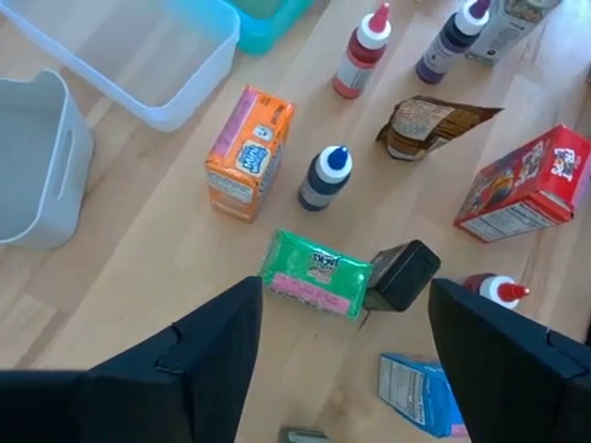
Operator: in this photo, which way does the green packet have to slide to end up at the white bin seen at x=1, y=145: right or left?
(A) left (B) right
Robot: (A) left
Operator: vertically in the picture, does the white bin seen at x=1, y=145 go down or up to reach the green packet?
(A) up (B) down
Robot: (B) down
